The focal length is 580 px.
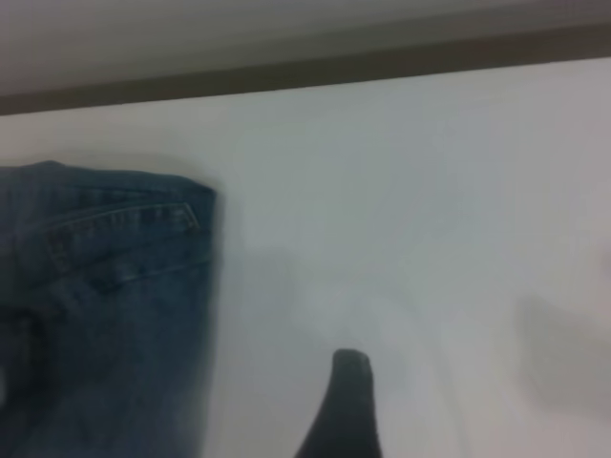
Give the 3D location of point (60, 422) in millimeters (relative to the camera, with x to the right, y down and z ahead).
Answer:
(-191, 149, 465)

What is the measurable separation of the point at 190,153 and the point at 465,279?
25.1 centimetres

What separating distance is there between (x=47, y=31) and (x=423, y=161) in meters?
0.36

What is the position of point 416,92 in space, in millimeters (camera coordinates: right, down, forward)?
(85, -105, 432)

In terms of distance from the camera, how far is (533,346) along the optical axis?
374mm

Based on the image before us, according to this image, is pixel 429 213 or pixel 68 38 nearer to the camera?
pixel 429 213

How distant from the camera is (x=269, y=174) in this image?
0.47 meters

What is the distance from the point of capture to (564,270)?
1.232ft

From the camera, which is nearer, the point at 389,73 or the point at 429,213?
the point at 429,213

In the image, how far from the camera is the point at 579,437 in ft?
1.17

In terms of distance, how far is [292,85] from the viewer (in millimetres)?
553

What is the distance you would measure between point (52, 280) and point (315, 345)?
23.1cm

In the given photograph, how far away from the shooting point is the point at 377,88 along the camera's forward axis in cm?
44.4

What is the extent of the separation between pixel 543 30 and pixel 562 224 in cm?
17.8

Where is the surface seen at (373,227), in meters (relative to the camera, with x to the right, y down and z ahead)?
(0.053, -0.005, 0.427)

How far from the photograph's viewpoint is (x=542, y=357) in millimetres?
371

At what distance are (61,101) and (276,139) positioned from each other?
1.036 feet

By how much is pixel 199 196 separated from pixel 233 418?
6.98 inches

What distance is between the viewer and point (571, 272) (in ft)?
1.23

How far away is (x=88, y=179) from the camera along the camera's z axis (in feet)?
1.70
